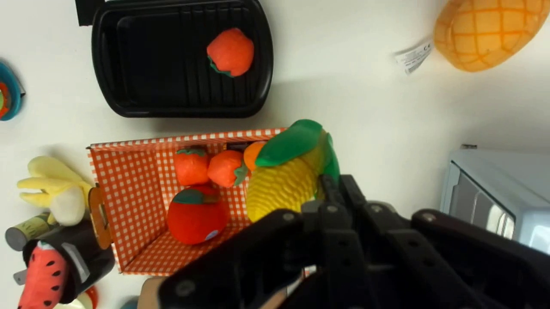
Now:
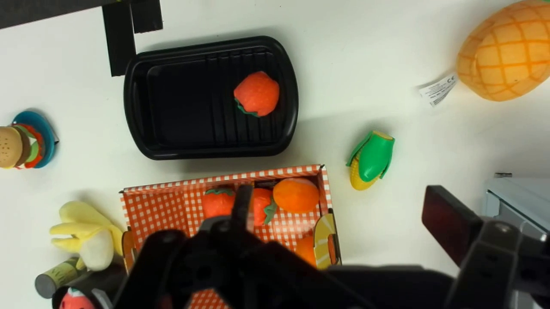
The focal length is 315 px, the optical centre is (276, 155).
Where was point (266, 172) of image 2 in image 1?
[235, 133]
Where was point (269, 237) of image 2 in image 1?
[240, 199]
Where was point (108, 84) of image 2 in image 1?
[75, 36]
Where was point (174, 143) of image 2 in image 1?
[146, 101]
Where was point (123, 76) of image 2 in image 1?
[90, 26]
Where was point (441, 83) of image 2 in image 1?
[417, 50]
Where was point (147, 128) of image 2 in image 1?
[117, 83]
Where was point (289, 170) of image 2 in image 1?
[258, 132]
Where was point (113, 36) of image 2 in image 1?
out of view
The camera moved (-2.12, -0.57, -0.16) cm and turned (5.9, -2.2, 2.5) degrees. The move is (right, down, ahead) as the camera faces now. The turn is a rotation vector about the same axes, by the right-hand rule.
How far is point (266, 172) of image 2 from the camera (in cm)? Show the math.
Same point in image 1: (235, 133)
Lens distortion: small
Without the rotation = (235, 133) rotated by (-5.9, 2.2, -2.5) degrees = (247, 167)
Parallax in x = 247 − 266 = -19 px
Pixels from centre = 247 − 276 = -29 px
Depth = (focal length × move right − pixels from centre × move ahead) / parallax = (315 × (-2.12) − (-29) × (-0.16)) / (-19) = (-667.8 − 4.64) / (-19) = -672.44 / (-19) = 35.4 cm
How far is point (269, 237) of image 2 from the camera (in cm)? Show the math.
Same point in image 1: (240, 199)
Lens distortion: small
Without the rotation = (240, 199) rotated by (-5.9, 2.2, -2.5) degrees = (254, 234)
Parallax in x = 254 − 269 = -15 px
Pixels from centre = 254 − 276 = -22 px
Depth = (focal length × move right − pixels from centre × move ahead) / parallax = (315 × (-2.12) − (-22) × (-0.16)) / (-15) = (-667.8 − 3.52) / (-15) = -671.32 / (-15) = 44.8 cm
